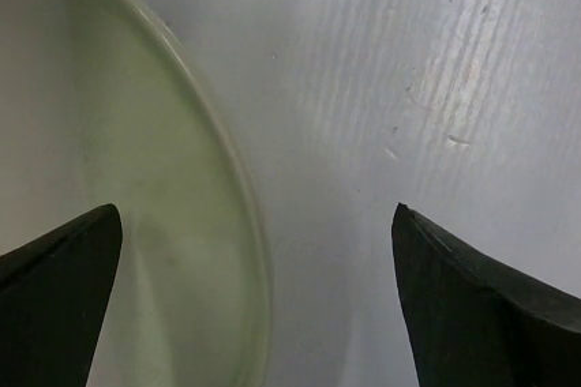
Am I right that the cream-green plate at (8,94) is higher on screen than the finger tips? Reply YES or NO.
YES
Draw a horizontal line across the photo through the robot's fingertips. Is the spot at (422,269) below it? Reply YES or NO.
YES
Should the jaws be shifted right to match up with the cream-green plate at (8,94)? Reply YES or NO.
NO
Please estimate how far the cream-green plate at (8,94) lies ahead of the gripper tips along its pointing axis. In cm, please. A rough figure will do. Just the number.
4
